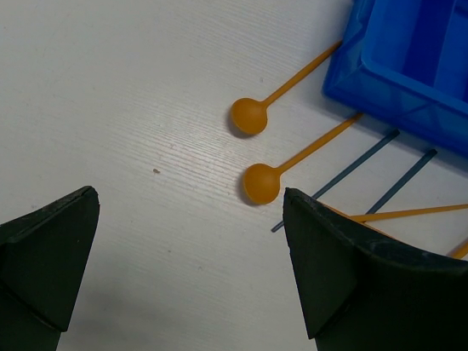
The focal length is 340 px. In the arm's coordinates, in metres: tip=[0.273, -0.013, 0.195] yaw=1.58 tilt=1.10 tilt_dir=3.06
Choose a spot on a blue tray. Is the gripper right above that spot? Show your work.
Blue tray: pixel (405, 66)
Spot straight below the gripper: (164, 212)
Offset right in the image ~ 0.276 m
Offset up in the image ~ 0.170 m
Image right, in the arm's axes = (cos(yaw), sin(yaw)) = (cos(1.58), sin(1.58)) = (-0.009, 1.000)
Image up, in the arm's axes = (-sin(yaw), cos(yaw)) = (-1.000, -0.009)
Move = offset right * image right + offset up * image up = 0.276 * (-0.009, 1.000) + 0.170 * (-1.000, -0.009) = (-0.172, 0.274) m
New position = tip + move = (0.273, -0.013) + (-0.172, 0.274) = (0.101, 0.261) m
Distance to move = sqrt((-0.172)**2 + 0.274**2) = 0.324 m
Lined up (within 0.02 m)? 0.324 >= 0.02, so no
